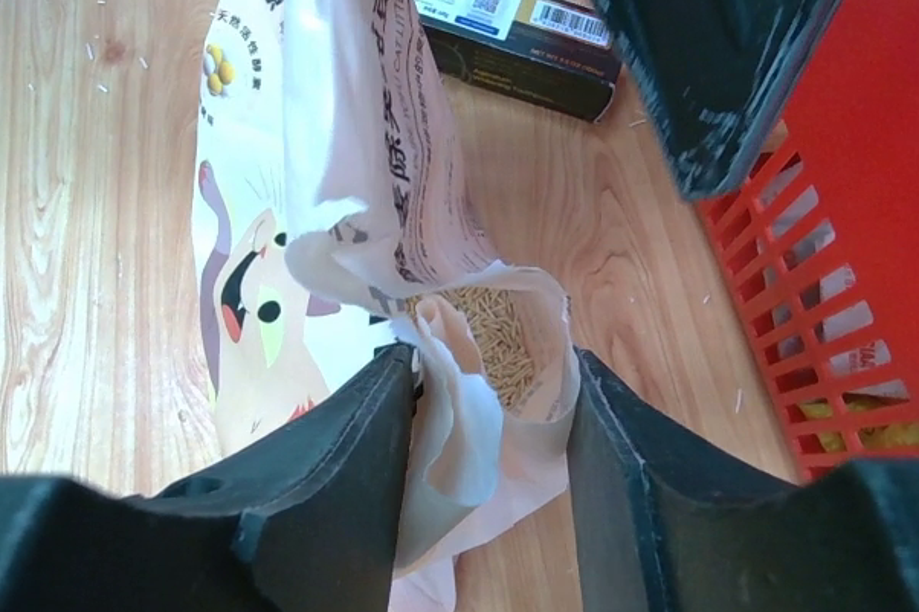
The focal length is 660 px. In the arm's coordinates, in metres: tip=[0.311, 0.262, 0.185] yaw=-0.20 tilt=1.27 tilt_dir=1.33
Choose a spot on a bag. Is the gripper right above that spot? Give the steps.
Bag: at (345, 258)
Spot straight below the gripper: (458, 368)
Error right in the picture ≈ -0.025 m
Error up in the picture ≈ 0.014 m
Picture right, in the arm's axes = (cos(yaw), sin(yaw)) = (cos(-0.20), sin(-0.20)) = (0.980, -0.199)
Picture up, in the arm's axes = (-sin(yaw), cos(yaw)) = (0.199, 0.980)
Move = error right · picture right + error up · picture up = -0.025 · (0.980, -0.199) + 0.014 · (0.199, 0.980) = (-0.022, 0.019) m
New position = tip + move = (0.311, 0.262) + (-0.022, 0.019) = (0.289, 0.281) m
Distance to move = √((-0.022)² + 0.019²) = 0.029 m
Lined up (within 0.02 m)? 0.029 ≥ 0.02, so no
